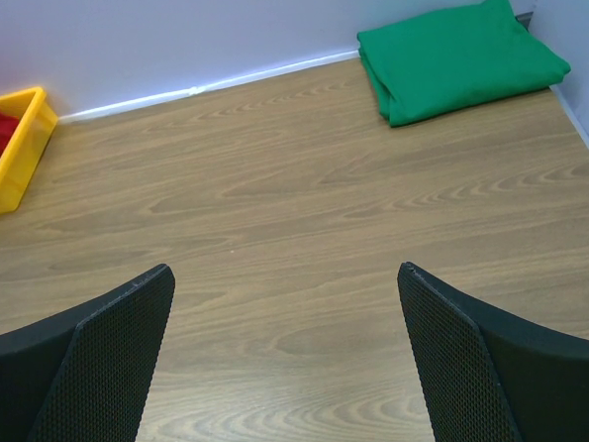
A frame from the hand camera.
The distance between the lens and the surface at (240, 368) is 39.1 cm.
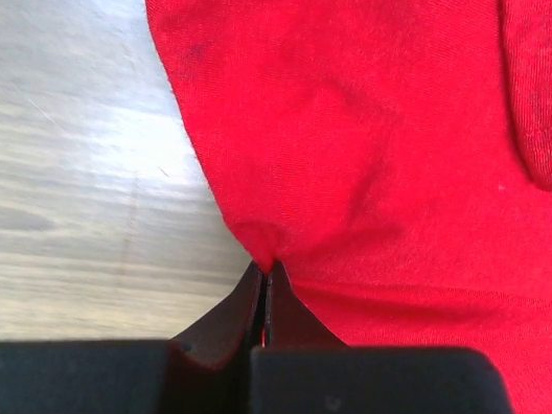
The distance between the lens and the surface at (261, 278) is 12.6 cm.
